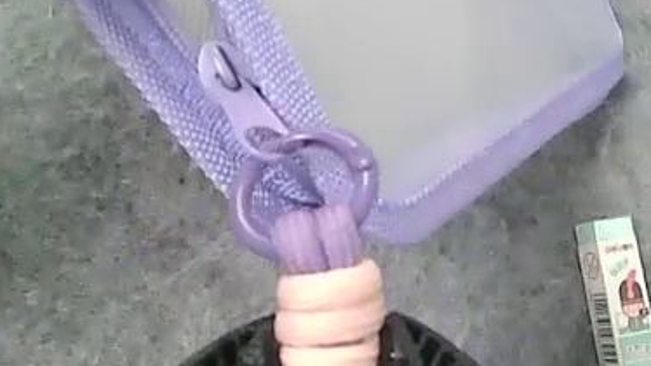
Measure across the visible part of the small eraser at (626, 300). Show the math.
Actual size ≈ 2.1 cm
Edge pixels: (589, 308), (647, 296)
Apparent size = √((647 - 589)² + (308 - 296)²) = 59 px
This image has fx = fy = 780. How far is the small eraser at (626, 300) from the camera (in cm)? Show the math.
Depth = focal length · actual size / apparent size = 780 · 2.1 / 59 = 27.8 cm
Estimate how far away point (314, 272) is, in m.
0.125
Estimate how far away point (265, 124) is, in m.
0.134
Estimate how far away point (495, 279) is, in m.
0.289
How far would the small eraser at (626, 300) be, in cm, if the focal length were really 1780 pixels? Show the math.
Depth = focal length · actual size / apparent size = 1780 · 2.1 / 59 = 63.4 cm
